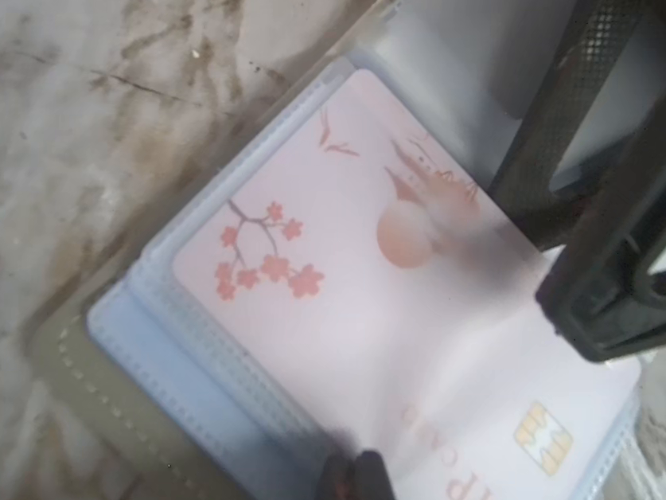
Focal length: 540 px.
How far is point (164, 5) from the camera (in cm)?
12.3
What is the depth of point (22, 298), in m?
0.094
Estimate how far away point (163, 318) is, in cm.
9.0
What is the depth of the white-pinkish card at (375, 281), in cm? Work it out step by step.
Physical size ≈ 8.1 cm
Endpoints: (263, 164), (573, 490)
Apparent size = √((573 - 263)² + (490 - 164)²) = 450 px
Distance from the camera = focal length · physical size / apparent size = 540 · 8.1 / 450 = 9.7 cm
